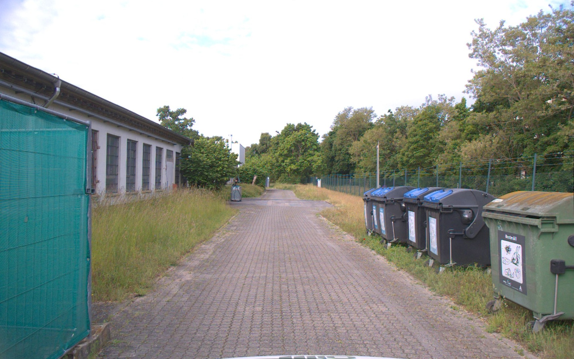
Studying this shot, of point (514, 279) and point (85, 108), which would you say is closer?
point (514, 279)

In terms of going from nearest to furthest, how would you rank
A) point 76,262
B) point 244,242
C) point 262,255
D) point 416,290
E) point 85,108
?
point 76,262, point 416,290, point 262,255, point 244,242, point 85,108

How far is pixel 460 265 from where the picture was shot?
7.84 meters

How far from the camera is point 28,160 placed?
3177mm

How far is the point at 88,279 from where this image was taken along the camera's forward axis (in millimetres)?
4270

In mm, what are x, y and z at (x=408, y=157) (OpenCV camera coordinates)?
(15213, -2390, 62627)

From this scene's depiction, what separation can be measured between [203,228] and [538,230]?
11.1m

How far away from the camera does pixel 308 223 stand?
66.5 feet

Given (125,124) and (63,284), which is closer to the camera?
(63,284)

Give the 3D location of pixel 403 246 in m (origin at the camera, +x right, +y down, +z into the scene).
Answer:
(2.43, 1.46, 10.53)

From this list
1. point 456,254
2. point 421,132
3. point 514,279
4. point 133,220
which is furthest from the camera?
point 421,132

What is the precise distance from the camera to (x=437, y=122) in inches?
2442

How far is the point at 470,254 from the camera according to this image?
303 inches

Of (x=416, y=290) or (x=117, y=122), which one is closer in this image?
(x=416, y=290)

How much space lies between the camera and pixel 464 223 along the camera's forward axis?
7.84m

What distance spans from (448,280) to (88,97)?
41.0ft

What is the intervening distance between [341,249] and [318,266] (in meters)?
2.55

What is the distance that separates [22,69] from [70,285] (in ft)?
30.1

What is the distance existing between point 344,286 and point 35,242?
486cm

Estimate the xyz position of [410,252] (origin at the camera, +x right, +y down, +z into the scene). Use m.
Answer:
(2.48, 1.51, 10.12)

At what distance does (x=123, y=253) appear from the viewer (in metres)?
8.56

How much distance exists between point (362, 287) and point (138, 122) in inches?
659

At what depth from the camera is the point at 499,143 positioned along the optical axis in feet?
131
